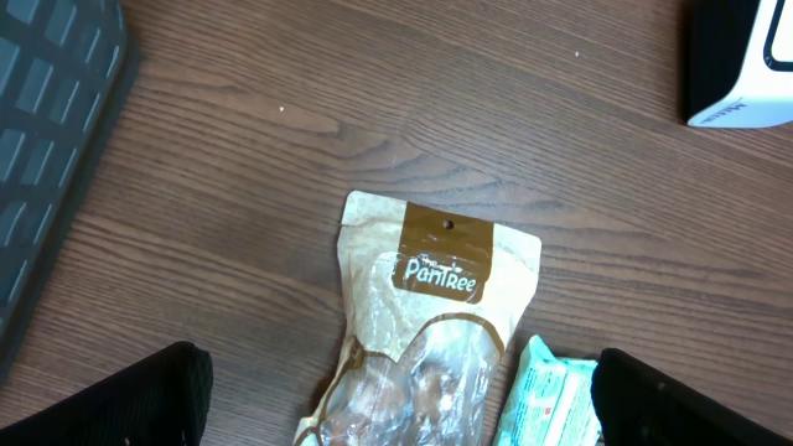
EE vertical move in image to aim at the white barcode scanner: up
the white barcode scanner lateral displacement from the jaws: right: 23.8 centimetres
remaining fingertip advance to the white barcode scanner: 23.7 centimetres
